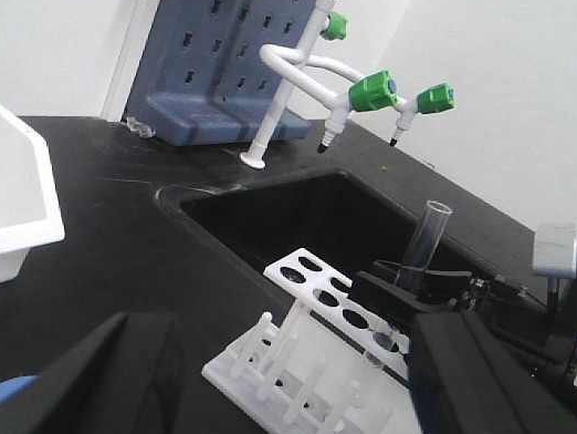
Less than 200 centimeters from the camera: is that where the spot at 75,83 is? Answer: Yes
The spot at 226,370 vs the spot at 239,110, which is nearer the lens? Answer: The spot at 226,370
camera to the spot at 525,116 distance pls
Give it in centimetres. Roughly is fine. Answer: 129 centimeters
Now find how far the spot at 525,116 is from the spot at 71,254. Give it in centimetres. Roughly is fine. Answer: 113 centimeters
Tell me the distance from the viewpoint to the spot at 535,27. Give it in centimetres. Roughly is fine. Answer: 124 centimeters
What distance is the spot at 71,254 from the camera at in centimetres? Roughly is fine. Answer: 51 centimeters
